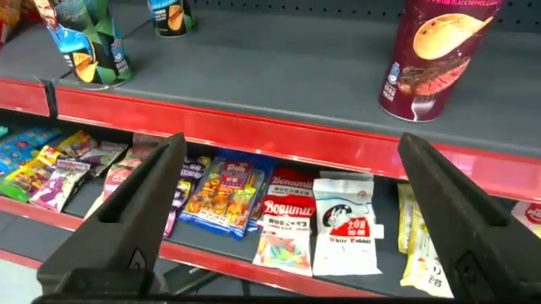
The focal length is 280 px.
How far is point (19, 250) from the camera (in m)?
1.023
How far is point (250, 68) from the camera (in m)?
0.355
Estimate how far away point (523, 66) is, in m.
0.351
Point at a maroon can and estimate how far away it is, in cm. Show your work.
Pixel: (442, 29)
Opposite edges: (398, 30), (465, 67)
Apparent size = sqrt((465 - 398)**2 + (67 - 30)**2) = 77 px
Physical size ~ 6.5 cm
Depth = focal length * physical size / apparent size = 280 * 6.5 / 77 = 23.6 cm
